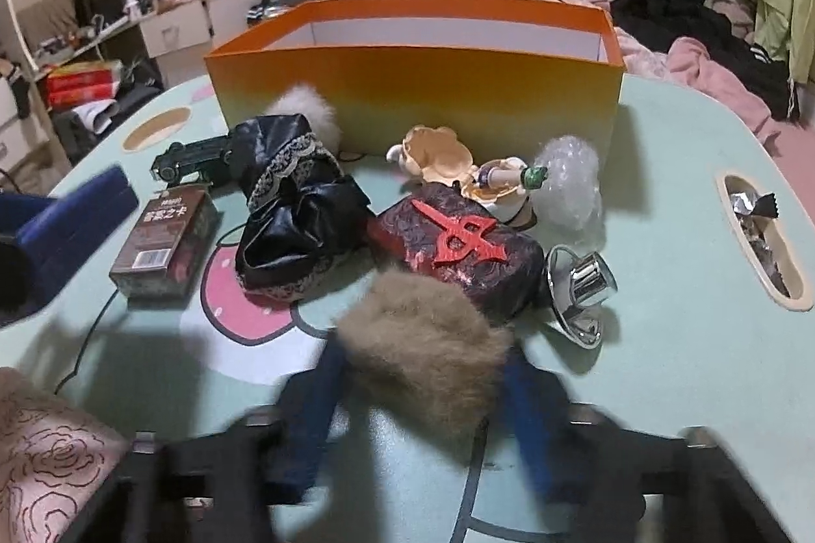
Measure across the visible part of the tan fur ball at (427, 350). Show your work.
True size: about 4.6 cm
Edges: (364, 297), (492, 405)
Apparent size = sqrt((492 - 364)^2 + (405 - 297)^2) = 167 px
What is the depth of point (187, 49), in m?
1.197
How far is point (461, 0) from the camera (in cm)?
24.4
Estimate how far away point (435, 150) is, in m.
0.183
